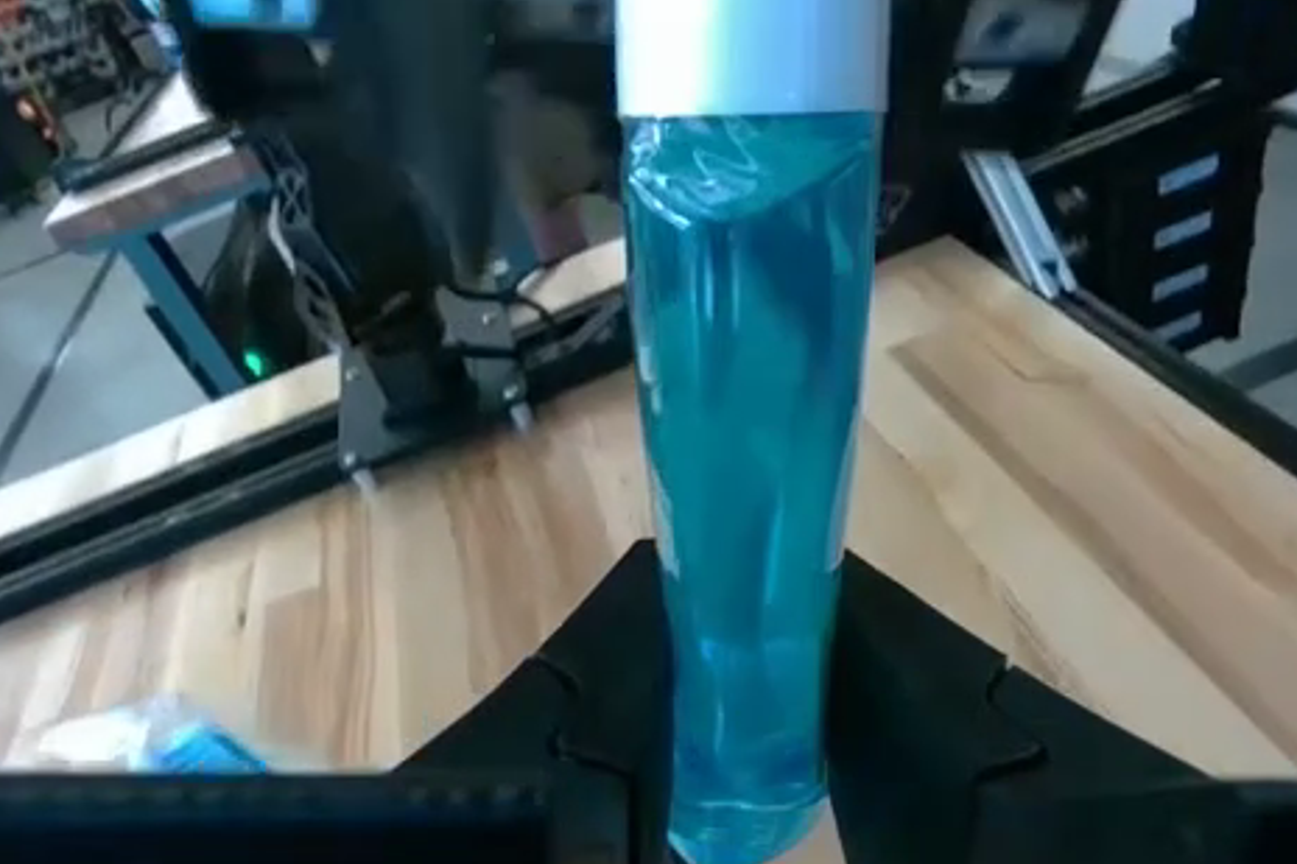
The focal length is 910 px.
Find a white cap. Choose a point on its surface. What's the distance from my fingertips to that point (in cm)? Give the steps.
Where the fingertips would meet: at (741, 603), depth ≈ 11.0 cm
White cap: at (747, 6), depth ≈ 6.6 cm
Ahead = object depth - fingertip depth = 6.6 - 11.0 = -4.4 cm
Right of the fingertips ≈ -0.4 cm
Down from the fingertips ≈ -5.1 cm
Straight-line distance = √(ahead² + right² + down²) = √((-4.4)² + (-0.4)² + (-5.1)²) = 6.7 cm
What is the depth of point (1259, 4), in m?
0.592
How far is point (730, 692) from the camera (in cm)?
8.4
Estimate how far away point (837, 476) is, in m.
0.081
